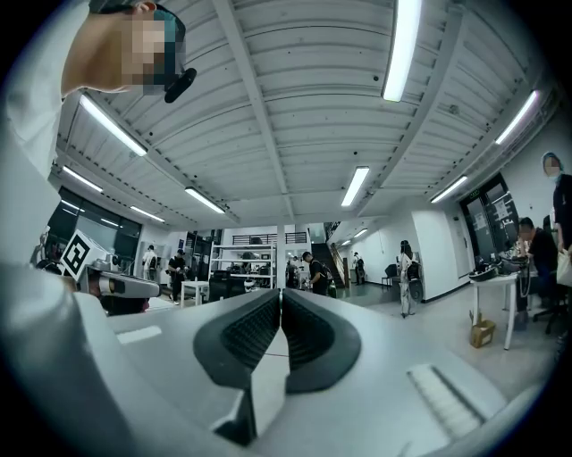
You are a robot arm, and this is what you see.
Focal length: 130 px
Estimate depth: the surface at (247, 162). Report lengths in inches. 59.2 inches
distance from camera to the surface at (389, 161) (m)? 1.402 metres
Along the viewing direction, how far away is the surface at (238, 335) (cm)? 6.2 centimetres
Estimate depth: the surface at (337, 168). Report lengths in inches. 64.4 inches
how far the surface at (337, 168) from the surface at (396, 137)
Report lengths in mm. 799 millimetres
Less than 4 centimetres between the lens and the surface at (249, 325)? no
